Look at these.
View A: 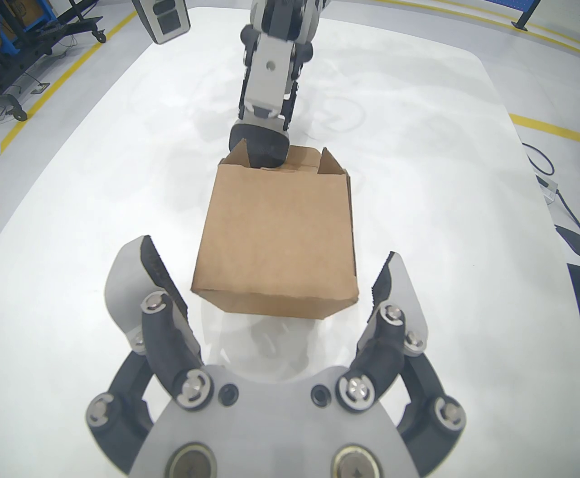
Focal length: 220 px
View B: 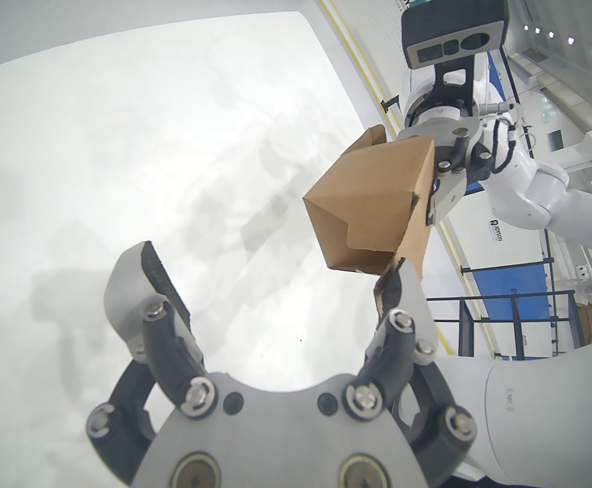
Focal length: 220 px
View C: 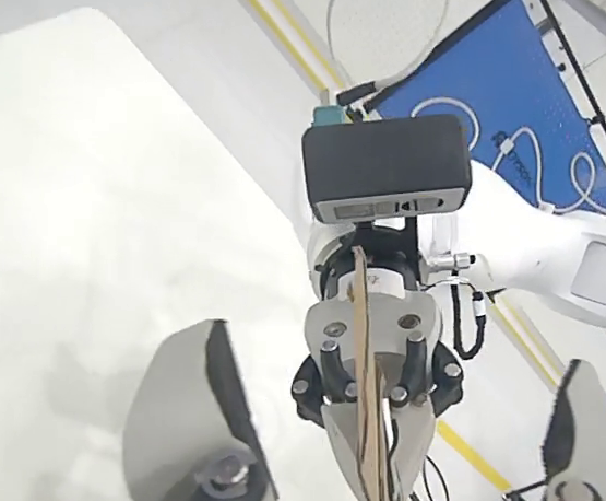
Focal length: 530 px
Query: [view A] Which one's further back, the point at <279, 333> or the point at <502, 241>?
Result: Probably the point at <502, 241>.
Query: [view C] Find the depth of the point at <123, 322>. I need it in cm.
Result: Estimated at 44.0 centimetres.
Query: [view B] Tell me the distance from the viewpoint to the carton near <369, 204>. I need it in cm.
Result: Maybe 14.1 centimetres.
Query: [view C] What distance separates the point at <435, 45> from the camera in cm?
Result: Somewhere near 277.4 centimetres.
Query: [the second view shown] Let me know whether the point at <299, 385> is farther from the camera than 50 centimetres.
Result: No
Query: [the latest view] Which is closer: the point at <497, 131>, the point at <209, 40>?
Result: The point at <209, 40> is the nearer one.
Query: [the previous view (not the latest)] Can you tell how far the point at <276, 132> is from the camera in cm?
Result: 34.5 centimetres, roughly.
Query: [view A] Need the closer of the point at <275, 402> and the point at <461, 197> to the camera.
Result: The point at <275, 402> is nearer.
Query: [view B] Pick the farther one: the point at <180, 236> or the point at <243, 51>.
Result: The point at <243, 51> is further away.
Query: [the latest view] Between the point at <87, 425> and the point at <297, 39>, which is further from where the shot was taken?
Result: The point at <297, 39>.
